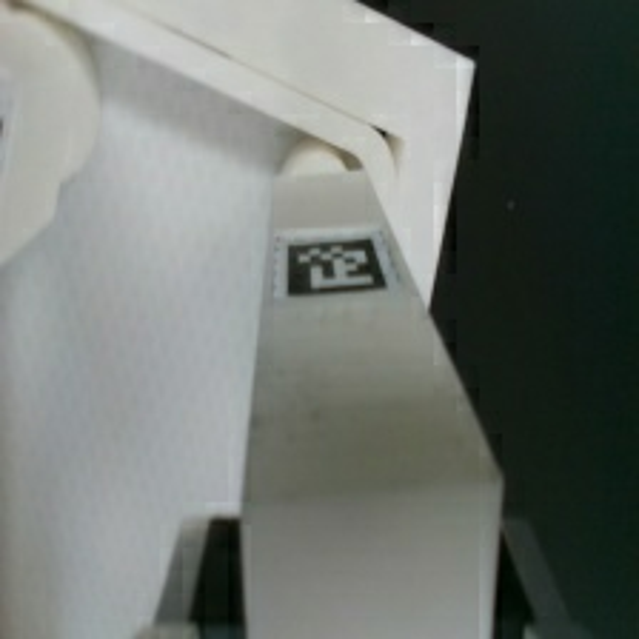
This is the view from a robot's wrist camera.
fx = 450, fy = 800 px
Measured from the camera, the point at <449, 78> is 16 cm away.
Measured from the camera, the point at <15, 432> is 19 cm away.
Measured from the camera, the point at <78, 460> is 20 cm away.
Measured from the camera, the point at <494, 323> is 21 cm away.
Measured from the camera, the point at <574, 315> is 21 cm away.
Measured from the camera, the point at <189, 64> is 15 cm away.
